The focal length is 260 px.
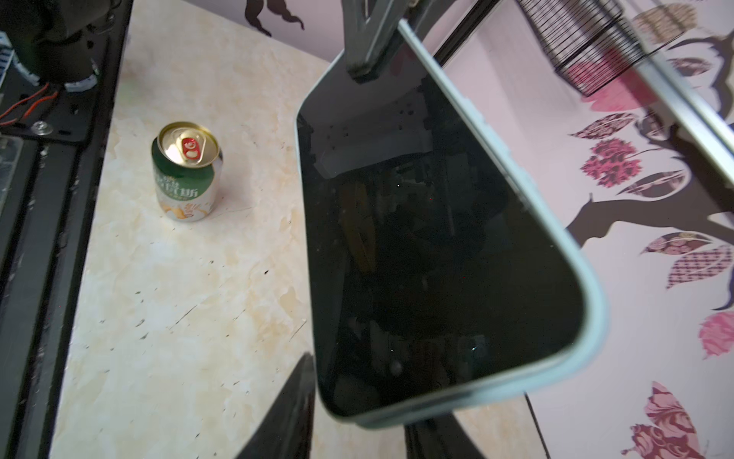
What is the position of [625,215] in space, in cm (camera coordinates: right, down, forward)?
(49.4, -0.9, 47.3)

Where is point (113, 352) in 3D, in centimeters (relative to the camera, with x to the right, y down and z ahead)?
(-24.4, 12.3, 25.7)

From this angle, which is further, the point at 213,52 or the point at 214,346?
the point at 213,52

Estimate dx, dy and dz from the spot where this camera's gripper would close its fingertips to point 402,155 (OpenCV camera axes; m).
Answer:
(0.016, -0.073, 0.000)

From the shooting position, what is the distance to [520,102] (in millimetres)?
624

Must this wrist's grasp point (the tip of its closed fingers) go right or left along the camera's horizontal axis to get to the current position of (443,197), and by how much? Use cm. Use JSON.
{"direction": "right", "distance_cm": 2.6}

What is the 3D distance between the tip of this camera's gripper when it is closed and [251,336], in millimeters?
280

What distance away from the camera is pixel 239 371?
0.304 metres

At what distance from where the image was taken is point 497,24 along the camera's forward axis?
26.74 inches

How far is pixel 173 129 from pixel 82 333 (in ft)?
0.682

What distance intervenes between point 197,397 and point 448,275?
1.071ft

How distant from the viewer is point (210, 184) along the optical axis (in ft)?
0.950

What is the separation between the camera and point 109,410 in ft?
0.790

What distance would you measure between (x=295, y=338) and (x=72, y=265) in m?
0.250

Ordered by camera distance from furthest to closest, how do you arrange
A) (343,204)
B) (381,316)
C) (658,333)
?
(658,333)
(343,204)
(381,316)

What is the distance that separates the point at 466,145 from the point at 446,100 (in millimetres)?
19

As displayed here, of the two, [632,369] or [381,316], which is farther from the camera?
[632,369]

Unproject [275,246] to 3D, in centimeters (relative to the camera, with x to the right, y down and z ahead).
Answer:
(-12.4, 3.6, 38.9)

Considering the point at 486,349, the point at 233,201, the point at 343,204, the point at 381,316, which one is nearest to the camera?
the point at 486,349

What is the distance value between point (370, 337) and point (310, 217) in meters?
0.057

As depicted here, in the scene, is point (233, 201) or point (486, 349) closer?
point (486, 349)

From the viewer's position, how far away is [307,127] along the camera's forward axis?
0.468 ft

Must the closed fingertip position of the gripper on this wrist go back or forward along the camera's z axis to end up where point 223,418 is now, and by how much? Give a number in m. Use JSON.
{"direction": "forward", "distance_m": 0.184}

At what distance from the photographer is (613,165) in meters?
0.487

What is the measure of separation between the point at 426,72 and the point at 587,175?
2.000 feet

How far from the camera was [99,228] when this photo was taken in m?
0.290

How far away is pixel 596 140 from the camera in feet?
1.662
